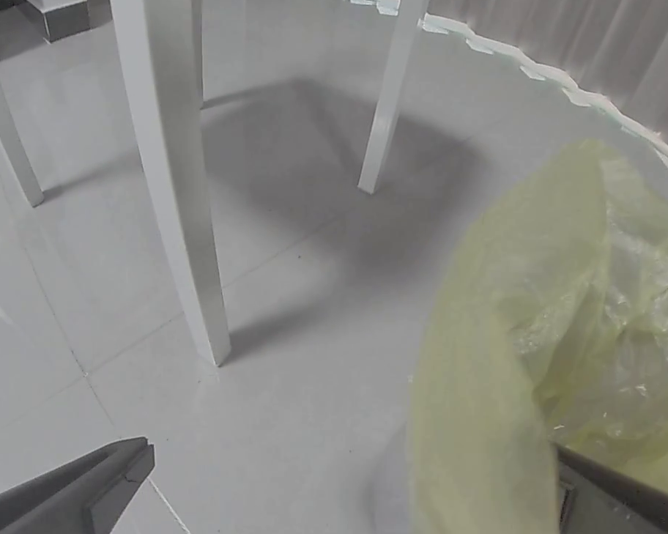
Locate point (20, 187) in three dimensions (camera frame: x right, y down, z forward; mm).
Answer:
(-424, -106, 413)

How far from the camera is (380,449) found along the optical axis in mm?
337

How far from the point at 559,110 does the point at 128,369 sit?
1203 mm

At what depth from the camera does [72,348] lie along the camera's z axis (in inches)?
13.34

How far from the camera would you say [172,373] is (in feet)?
1.138

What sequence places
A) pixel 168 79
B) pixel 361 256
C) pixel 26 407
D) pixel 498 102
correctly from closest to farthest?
pixel 168 79 → pixel 26 407 → pixel 361 256 → pixel 498 102

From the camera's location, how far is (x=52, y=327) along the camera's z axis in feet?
1.139

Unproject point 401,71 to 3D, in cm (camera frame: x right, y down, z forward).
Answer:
(8.1, -23.0, 41.4)

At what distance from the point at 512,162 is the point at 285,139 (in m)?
0.445

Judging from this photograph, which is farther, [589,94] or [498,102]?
[589,94]

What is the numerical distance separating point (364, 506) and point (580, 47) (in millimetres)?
1431

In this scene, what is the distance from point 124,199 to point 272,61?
55.3cm

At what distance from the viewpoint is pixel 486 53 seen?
1.195 meters

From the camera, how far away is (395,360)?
396 mm

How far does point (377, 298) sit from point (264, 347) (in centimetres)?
14.5

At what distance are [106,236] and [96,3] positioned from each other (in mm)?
1287

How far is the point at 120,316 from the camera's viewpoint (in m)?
0.373

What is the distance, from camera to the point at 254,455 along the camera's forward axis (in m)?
0.314

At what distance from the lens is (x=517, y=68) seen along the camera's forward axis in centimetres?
115.1

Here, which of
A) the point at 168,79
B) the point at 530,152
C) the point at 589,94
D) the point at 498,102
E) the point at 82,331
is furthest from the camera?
the point at 589,94

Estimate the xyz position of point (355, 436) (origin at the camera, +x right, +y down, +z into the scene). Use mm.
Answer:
(21, 159, 340)

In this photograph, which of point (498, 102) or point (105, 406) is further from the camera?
point (498, 102)

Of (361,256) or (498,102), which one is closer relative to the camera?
(361,256)
